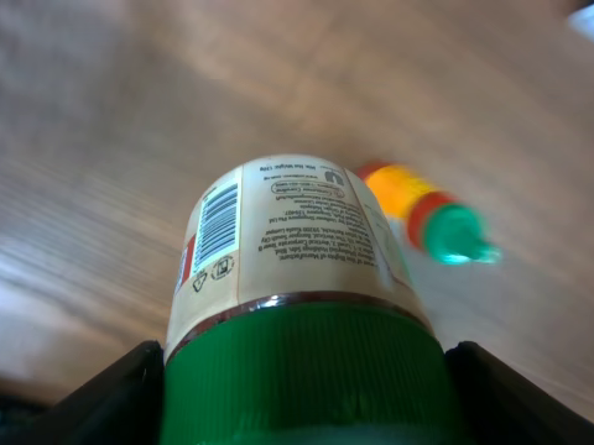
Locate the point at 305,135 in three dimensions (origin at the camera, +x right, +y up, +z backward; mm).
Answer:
(8, 81, -375)

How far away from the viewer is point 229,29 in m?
0.339

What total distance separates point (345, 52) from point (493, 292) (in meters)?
0.322

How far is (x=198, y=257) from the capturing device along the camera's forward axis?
94mm

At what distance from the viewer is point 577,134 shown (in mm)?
431

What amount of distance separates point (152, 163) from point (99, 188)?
0.050m

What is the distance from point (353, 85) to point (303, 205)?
1.005ft

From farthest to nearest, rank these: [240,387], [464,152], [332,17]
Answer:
[464,152] → [332,17] → [240,387]

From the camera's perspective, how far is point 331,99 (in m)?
0.371

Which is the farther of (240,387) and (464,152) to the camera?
(464,152)

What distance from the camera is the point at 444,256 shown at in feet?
0.843

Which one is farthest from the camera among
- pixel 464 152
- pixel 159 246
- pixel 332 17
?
pixel 464 152

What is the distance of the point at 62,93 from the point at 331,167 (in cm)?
30.7

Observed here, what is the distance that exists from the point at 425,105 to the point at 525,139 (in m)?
0.126

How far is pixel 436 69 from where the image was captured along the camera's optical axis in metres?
0.382

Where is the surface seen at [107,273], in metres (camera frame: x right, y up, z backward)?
(-0.175, -0.047, -0.376)

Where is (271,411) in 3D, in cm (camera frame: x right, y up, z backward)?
(-0.4, -2.8, -6.0)

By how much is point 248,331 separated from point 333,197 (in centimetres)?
4.3

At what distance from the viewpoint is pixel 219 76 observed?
1.139 ft

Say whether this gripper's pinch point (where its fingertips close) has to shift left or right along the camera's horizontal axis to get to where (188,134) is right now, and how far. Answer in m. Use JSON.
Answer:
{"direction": "left", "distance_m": 0.097}

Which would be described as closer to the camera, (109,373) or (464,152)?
(109,373)

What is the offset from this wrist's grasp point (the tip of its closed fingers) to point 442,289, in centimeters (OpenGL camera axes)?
(16.4, -4.3, -35.7)

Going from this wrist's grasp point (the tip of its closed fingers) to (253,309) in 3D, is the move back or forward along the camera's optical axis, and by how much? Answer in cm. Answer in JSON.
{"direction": "back", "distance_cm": 2.1}

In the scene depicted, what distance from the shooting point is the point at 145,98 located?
1.120ft

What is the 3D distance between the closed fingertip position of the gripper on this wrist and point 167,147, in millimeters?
301

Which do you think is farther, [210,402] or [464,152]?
[464,152]

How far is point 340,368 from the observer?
0.216 ft
